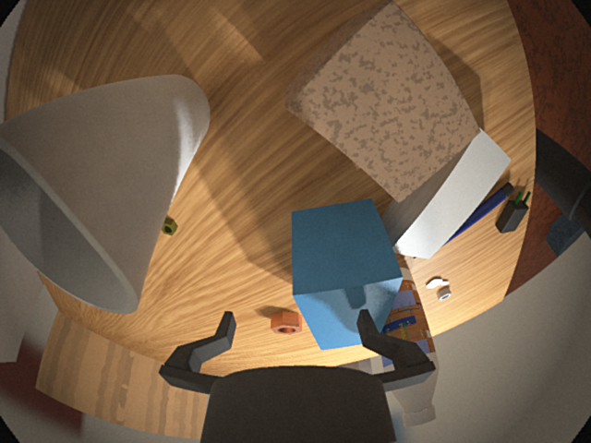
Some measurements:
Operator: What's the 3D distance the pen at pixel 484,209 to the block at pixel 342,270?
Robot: 5.9 inches
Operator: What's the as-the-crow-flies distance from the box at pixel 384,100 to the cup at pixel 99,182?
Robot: 3.1 inches
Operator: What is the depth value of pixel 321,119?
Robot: 2.6 inches
